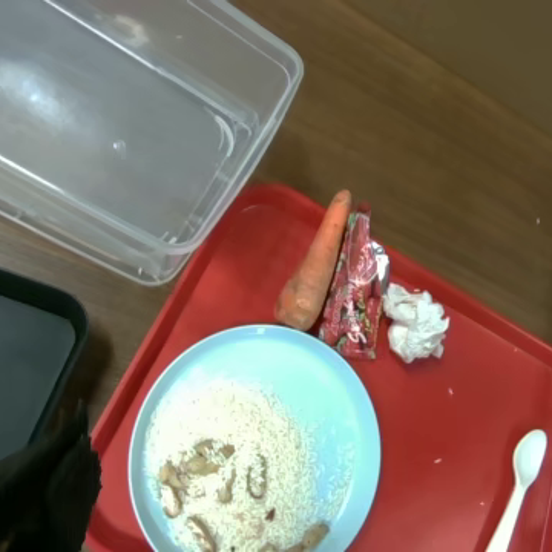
> From fingertips to the carrot, what's the distance?
Approx. 0.296 meters.
> I need to line up with the white spoon. How far sideways?
Right: 0.180 meters.
> So is the plate at pixel <270, 358> left of the fingers, or right of them?
Left.
> Tell me the along-axis distance from the gripper's tips to the white spoon.
Approx. 0.273 meters.
> What advance is still needed to bring the fingertips level with the plate at pixel <270, 358>?
Approx. 0.252 meters.
